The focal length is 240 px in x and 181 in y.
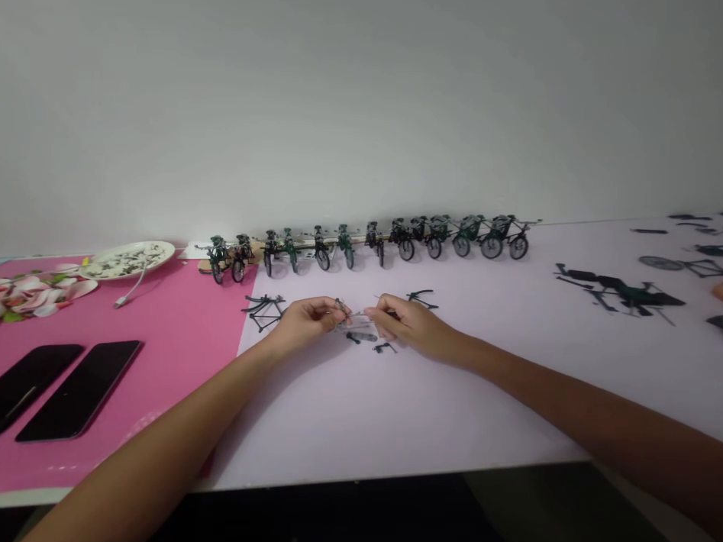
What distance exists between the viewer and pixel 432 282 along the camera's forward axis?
531mm

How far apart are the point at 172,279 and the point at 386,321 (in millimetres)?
511

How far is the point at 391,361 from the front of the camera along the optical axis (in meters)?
0.343

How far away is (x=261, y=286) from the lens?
1.618ft

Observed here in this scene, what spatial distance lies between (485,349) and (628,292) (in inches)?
16.47

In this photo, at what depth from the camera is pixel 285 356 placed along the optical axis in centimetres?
29.0

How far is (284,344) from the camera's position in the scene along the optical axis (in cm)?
28.7

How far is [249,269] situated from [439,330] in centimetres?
44.0

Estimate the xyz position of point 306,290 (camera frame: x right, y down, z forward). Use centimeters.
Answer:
(-11.6, 5.3, 48.7)

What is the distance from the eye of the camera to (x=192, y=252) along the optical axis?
1.970ft

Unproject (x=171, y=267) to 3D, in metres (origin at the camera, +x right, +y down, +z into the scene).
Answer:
(-0.480, -0.011, 0.536)

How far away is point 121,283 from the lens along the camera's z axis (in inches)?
18.96

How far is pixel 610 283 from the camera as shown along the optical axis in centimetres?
57.4

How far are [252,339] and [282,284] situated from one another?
17.4cm

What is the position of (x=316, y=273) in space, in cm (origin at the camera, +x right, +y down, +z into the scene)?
(-10.5, 0.8, 54.3)

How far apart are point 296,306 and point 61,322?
0.487m

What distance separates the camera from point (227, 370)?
0.257 metres
